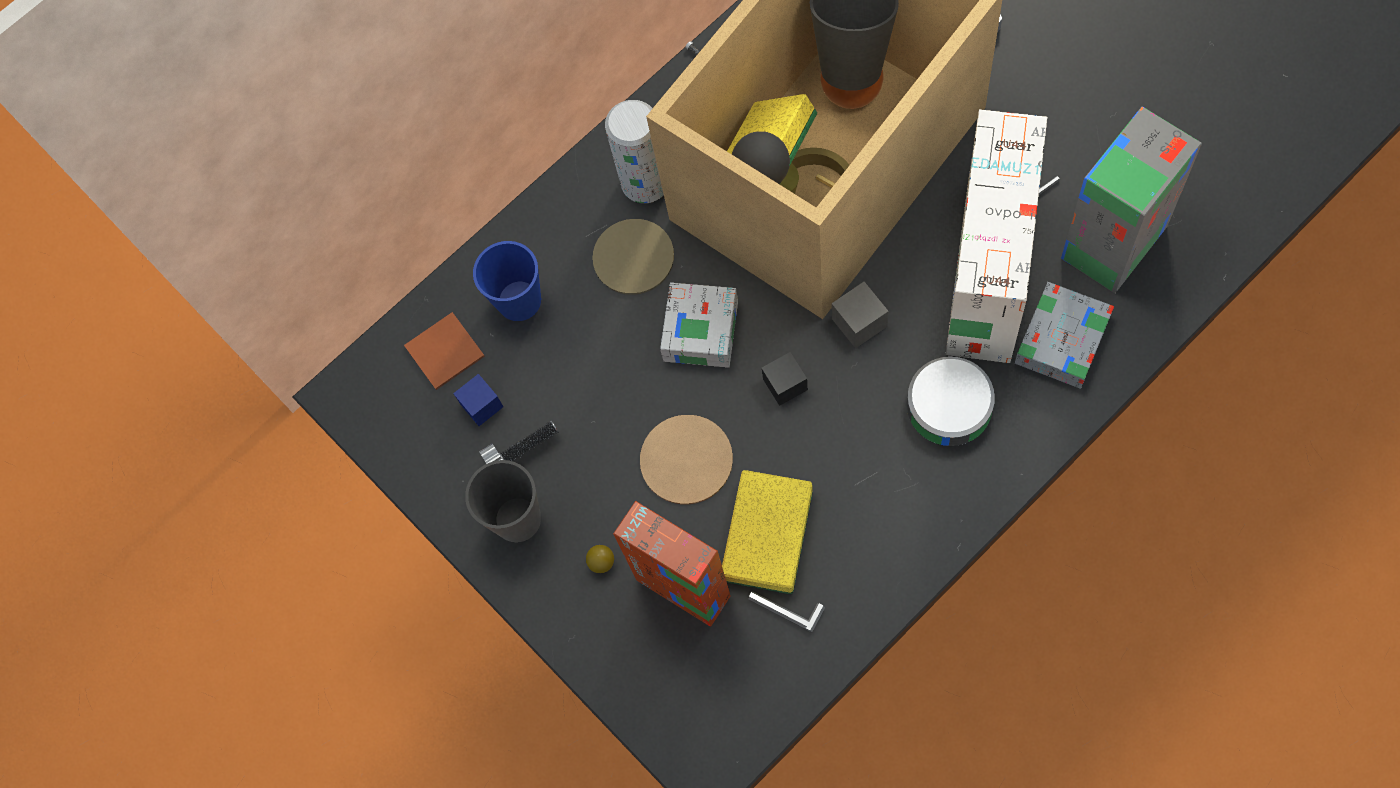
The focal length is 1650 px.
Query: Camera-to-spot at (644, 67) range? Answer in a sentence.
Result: Looking through the camera, the spot at (644, 67) is about 2.45 meters away.
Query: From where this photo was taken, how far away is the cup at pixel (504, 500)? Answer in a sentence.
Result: The camera is separated from the cup at pixel (504, 500) by 1.65 meters.
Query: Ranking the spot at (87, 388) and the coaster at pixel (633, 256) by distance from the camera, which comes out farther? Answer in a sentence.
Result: Between the spot at (87, 388) and the coaster at pixel (633, 256), the one lying at greater depth is the spot at (87, 388).
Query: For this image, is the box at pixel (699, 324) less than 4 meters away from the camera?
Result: Yes
